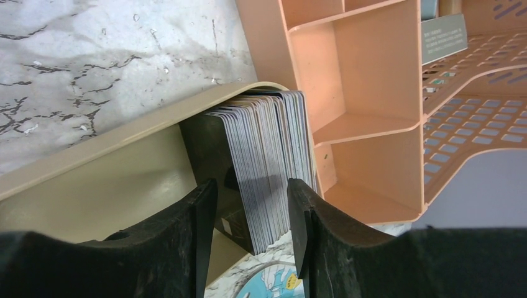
Are my finger tips less than 4.5 centimetres off from the tan tray at [88, 190]? -> No.
